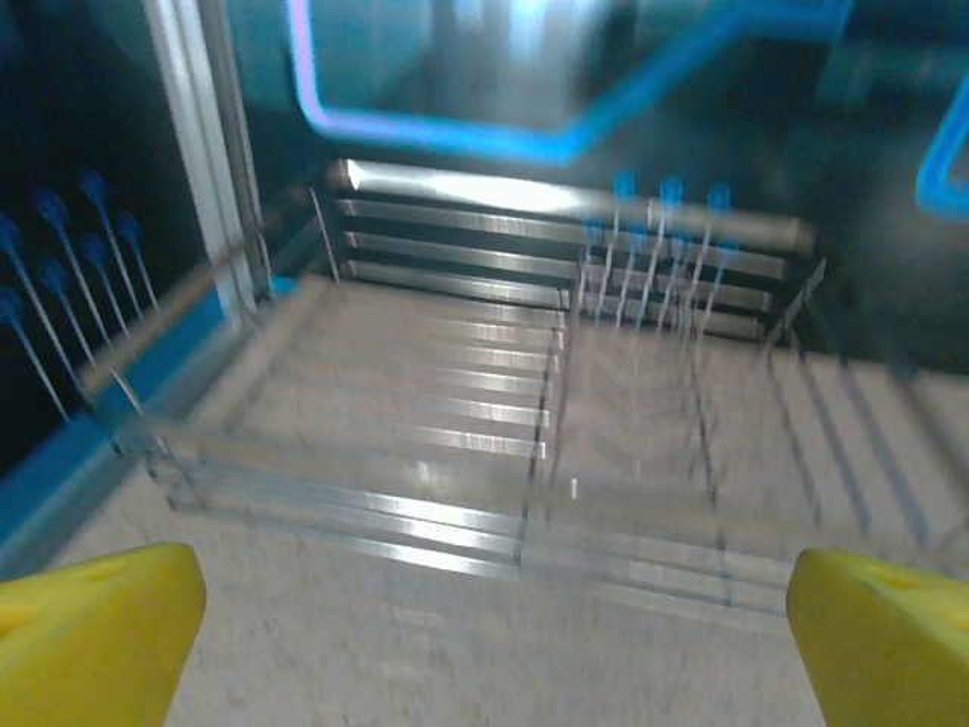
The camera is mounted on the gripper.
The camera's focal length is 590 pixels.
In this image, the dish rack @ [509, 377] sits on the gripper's right.
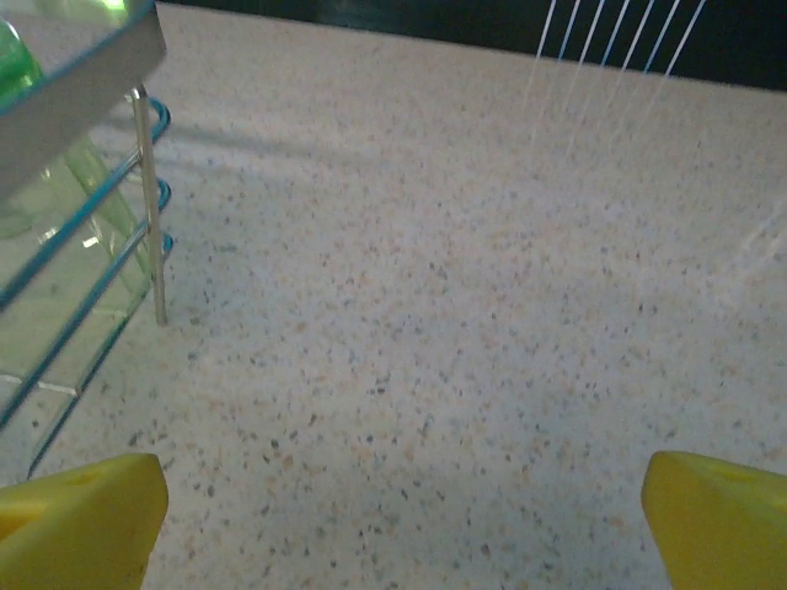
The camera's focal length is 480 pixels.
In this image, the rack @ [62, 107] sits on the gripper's left.
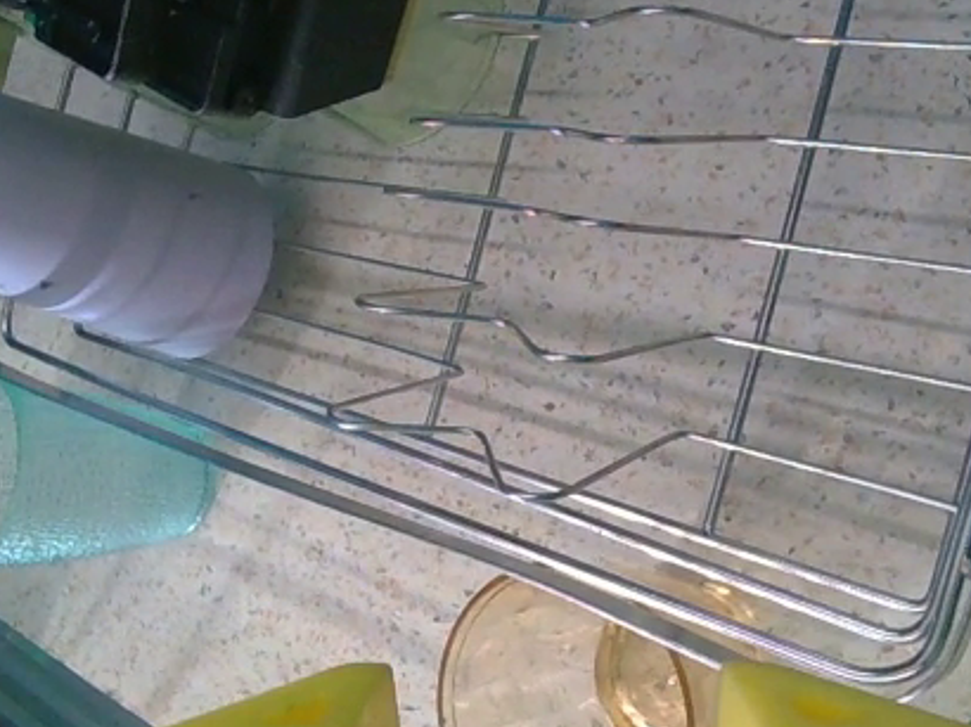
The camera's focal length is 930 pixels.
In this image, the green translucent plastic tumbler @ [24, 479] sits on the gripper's left.
